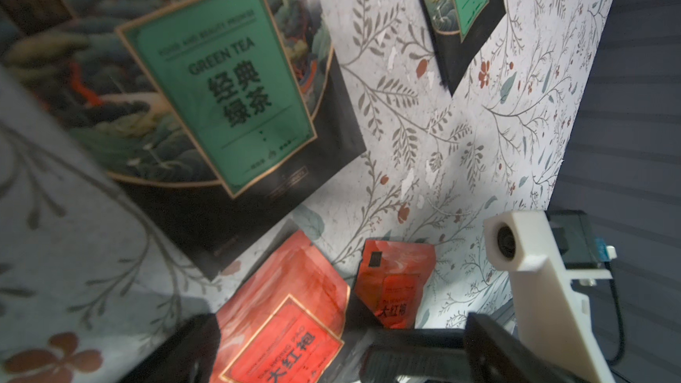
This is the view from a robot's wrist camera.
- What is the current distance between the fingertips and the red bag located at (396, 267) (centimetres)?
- 7.9 cm
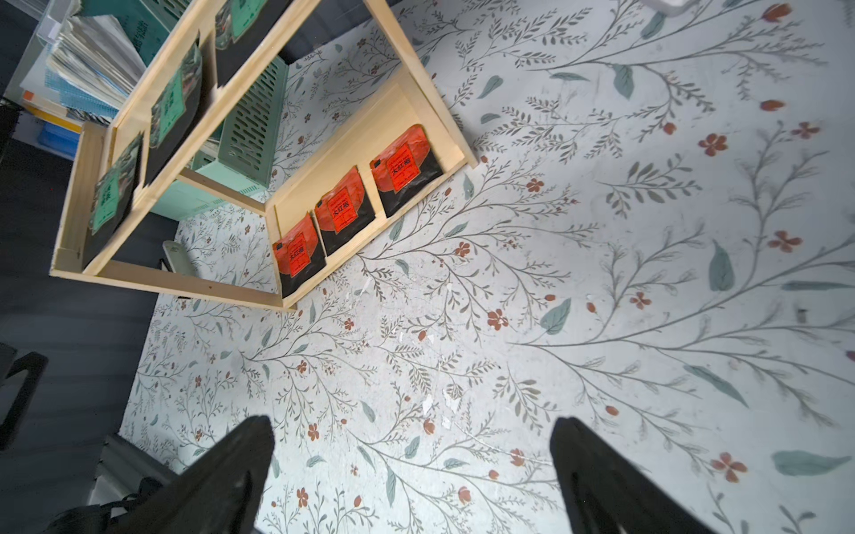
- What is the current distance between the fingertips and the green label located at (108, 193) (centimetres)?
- 30.5 cm
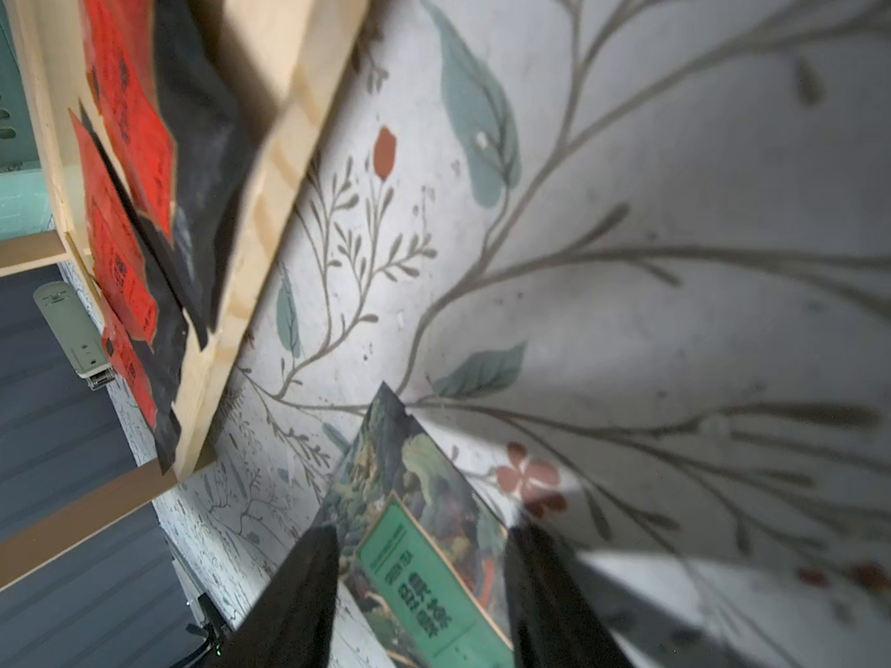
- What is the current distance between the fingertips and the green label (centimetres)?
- 3.8 cm
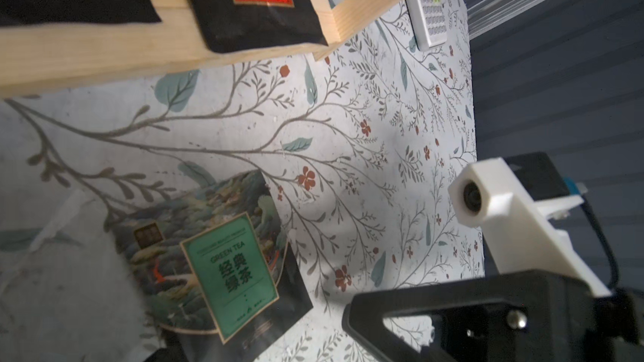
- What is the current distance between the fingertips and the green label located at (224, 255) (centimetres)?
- 5.9 cm
